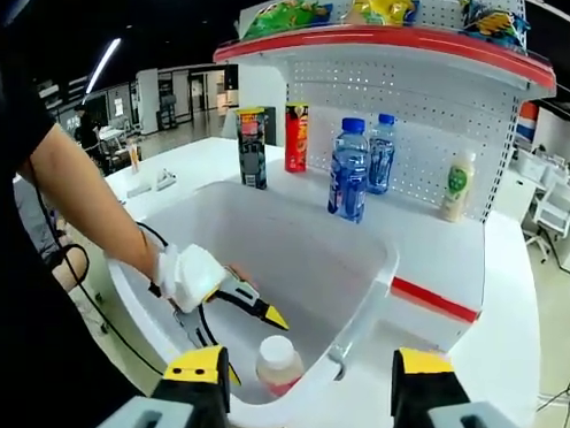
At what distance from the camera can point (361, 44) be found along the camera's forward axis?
291 mm

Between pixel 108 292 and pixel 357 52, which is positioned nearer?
pixel 357 52

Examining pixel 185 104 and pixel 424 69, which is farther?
pixel 185 104

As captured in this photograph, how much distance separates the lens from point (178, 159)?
1.532m

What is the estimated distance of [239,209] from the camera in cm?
50.6

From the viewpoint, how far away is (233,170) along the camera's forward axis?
1239 mm

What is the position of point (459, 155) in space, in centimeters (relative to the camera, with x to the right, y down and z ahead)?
(38.1, -14.0, 42.8)

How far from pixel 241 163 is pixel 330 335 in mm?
435

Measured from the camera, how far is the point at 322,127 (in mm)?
732

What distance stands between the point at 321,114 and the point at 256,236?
1.486 ft

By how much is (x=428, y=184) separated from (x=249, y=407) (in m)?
0.644

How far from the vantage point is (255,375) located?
36.0 centimetres

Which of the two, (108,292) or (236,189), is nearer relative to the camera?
(236,189)

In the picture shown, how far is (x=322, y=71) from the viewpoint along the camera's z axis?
0.647 m

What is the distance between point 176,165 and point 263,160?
107.9 centimetres

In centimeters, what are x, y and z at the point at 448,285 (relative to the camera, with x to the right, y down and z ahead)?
(26.3, 11.3, 31.4)

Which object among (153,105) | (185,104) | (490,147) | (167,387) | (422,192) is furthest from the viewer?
(185,104)

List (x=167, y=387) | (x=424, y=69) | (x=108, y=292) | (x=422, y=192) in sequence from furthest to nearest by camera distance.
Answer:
(x=108, y=292), (x=422, y=192), (x=424, y=69), (x=167, y=387)

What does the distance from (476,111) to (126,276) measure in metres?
0.766

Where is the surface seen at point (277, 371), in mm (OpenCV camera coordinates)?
(-13, 177, 234)

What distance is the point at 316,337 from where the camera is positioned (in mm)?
423

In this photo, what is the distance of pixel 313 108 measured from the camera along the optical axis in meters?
0.724

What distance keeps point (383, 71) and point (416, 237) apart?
44.4 centimetres
